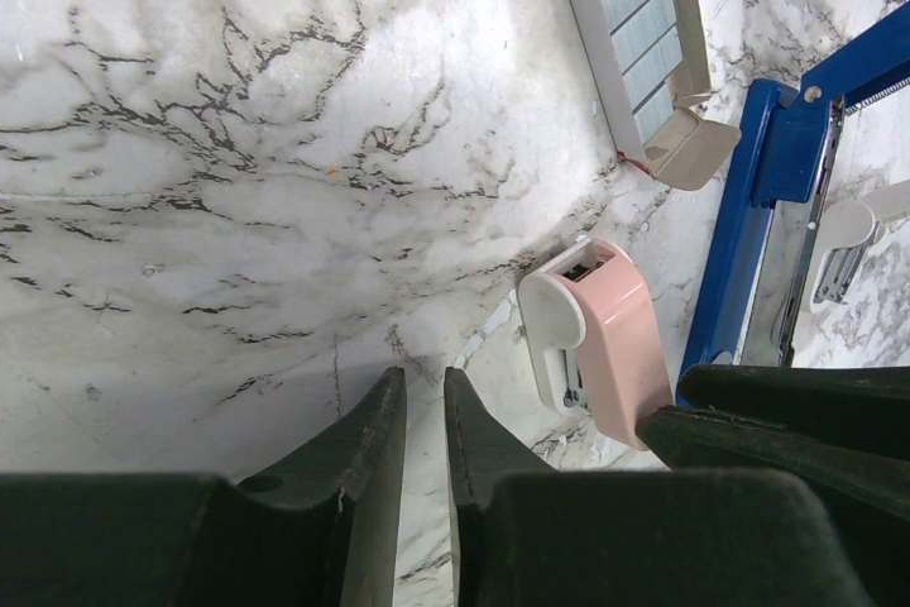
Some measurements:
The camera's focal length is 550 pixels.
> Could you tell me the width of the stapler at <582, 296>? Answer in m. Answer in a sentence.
The breadth of the stapler at <582, 296> is about 0.040 metres.
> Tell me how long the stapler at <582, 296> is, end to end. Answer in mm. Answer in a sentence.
Measured end to end, the stapler at <582, 296> is approximately 62 millimetres.
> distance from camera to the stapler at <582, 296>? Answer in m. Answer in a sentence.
The z-distance from the camera to the stapler at <582, 296> is 0.151 metres.
